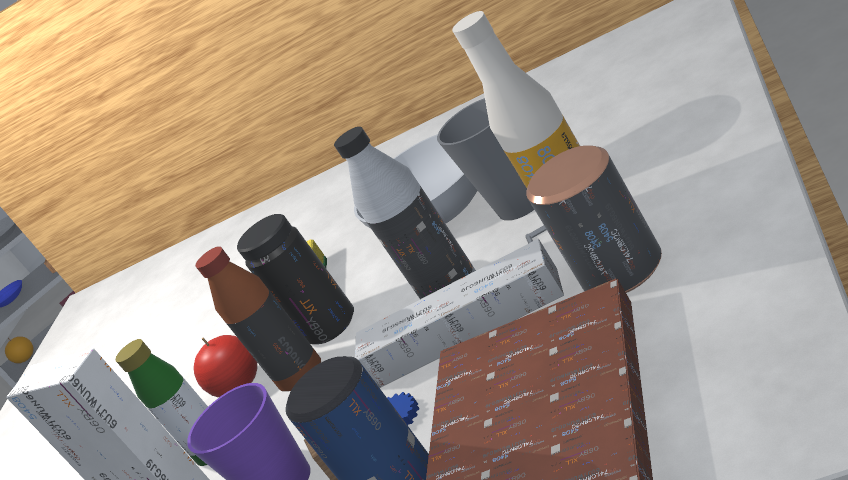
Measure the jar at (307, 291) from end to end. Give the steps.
Real span ≈ 13.7 cm
Endpoints: (254, 225), (340, 333)
Apparent span = sqrt((340 - 254)^2 + (333 - 225)^2) = 138 px
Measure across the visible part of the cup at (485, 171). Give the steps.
Real span ≈ 11.9 cm
Endpoints: (458, 113), (508, 220)
Apparent span = sqrt((508 - 458)^2 + (220 - 113)^2) = 118 px
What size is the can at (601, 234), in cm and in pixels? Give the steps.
Real span ≈ 12.6 cm
Endpoints: (556, 155), (632, 289)
Apparent span = sqrt((632 - 556)^2 + (289 - 155)^2) = 154 px
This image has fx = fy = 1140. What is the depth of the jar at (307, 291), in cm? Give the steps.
Depth = focal length * real span / apparent span = 1140 * 13.7 / 138 = 113.2 cm
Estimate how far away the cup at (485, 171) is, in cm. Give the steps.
Depth = focal length * real span / apparent span = 1140 * 11.9 / 118 = 115.0 cm
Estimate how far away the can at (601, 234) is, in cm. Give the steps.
Depth = focal length * real span / apparent span = 1140 * 12.6 / 154 = 93.3 cm
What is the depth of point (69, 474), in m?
1.228
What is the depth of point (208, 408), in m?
0.985
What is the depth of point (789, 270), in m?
0.856
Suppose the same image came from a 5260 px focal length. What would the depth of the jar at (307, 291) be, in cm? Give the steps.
Depth = focal length * real span / apparent span = 5260 * 13.7 / 138 = 522.2 cm
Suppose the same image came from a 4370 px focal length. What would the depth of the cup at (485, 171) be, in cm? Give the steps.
Depth = focal length * real span / apparent span = 4370 * 11.9 / 118 = 440.7 cm
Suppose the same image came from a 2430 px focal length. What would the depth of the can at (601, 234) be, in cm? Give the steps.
Depth = focal length * real span / apparent span = 2430 * 12.6 / 154 = 198.8 cm
